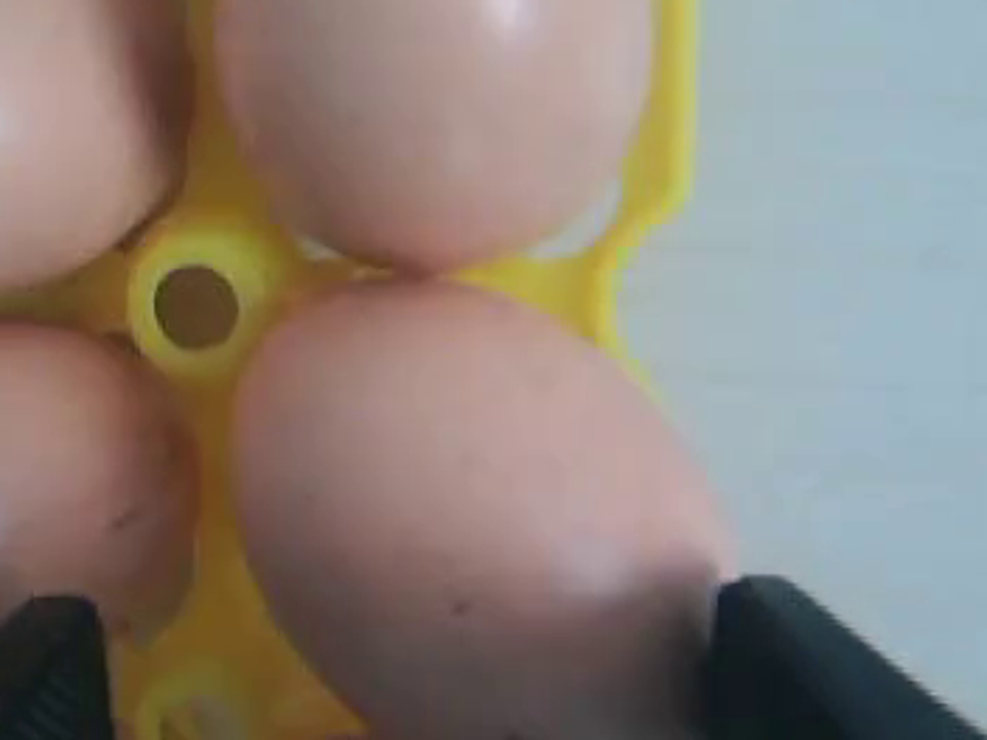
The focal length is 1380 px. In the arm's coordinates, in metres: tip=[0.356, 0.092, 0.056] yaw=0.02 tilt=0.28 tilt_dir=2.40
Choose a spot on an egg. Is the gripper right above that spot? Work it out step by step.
Egg: pixel (438, 15)
Spot straight below the gripper: (407, 692)
Gap right in the image ≈ 0.000 m
Gap up in the image ≈ 0.059 m
Image right, in the arm's axes = (cos(yaw), sin(yaw)) = (cos(0.02), sin(0.02)) = (1.000, 0.020)
Image up, in the arm's axes = (-sin(yaw), cos(yaw)) = (-0.020, 1.000)
Move = gap right × image right + gap up × image up = 0.000 × (1.000, 0.020) + 0.059 × (-0.020, 1.000) = (-0.001, 0.059) m
Goal = tip + move = (0.356, 0.092) + (-0.001, 0.059) = (0.355, 0.151) m
Distance to move = √((-0.001)² + 0.059²) = 0.059 m
Lined up (within 0.02 m)? 0.059 ≥ 0.02, so no
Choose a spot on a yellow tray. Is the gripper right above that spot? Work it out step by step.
Yellow tray: pixel (214, 696)
Spot straight below the gripper: (407, 692)
Gap right in the image ≈ -0.025 m
Gap up in the image ≈ -0.014 m
Image right, in the arm's axes = (cos(yaw), sin(yaw)) = (cos(0.02), sin(0.02)) = (1.000, 0.020)
Image up, in the arm's axes = (-sin(yaw), cos(yaw)) = (-0.020, 1.000)
Move = gap right × image right + gap up × image up = -0.025 × (1.000, 0.020) + (-0.014) × (-0.020, 1.000) = (-0.025, -0.015) m
Goal = tip + move = (0.356, 0.092) + (-0.025, -0.015) = (0.331, 0.077) m
Distance to move = √((-0.025)² + (-0.015)²) = 0.029 m
Lined up (within 0.02 m)? 0.029 ≥ 0.02, so no
